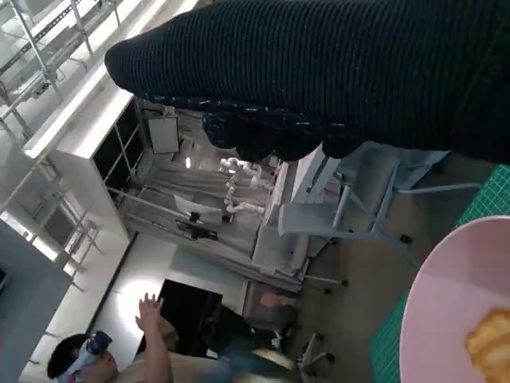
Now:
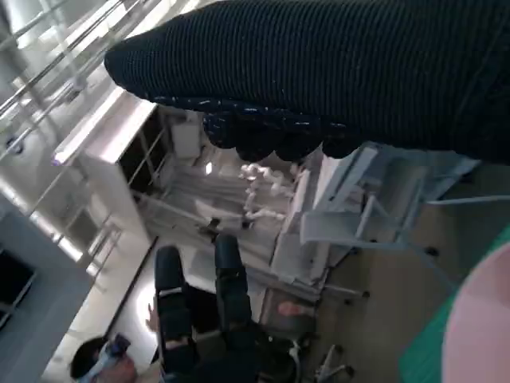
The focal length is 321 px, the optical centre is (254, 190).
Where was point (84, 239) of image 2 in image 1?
[59, 238]
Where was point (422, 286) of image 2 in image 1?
[397, 272]
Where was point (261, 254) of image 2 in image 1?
[242, 247]
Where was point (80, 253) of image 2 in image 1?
[56, 252]
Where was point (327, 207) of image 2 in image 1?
[304, 199]
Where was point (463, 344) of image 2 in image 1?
[421, 321]
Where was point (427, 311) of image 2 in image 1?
[402, 296]
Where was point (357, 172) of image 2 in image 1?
[332, 164]
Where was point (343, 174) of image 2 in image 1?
[319, 166]
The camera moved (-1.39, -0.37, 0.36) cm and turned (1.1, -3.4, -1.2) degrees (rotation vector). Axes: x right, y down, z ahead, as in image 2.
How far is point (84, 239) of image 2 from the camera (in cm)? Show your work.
In image 1: (59, 238)
Lens distortion: small
Corrected for the turn = (59, 238) rotated by (-1.1, 3.4, 1.2) degrees = (83, 239)
Parallax in x = 83 − 84 = -1 px, too small to triangulate
Estimated depth ≈ 362.8 cm
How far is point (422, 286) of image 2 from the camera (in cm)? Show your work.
In image 1: (397, 272)
Lens distortion: small
Corrected for the turn = (397, 272) rotated by (-1.1, 3.4, 1.2) degrees = (419, 284)
Parallax in x = 419 − 422 = -3 px, too small to triangulate
Estimated depth ≈ 183.0 cm
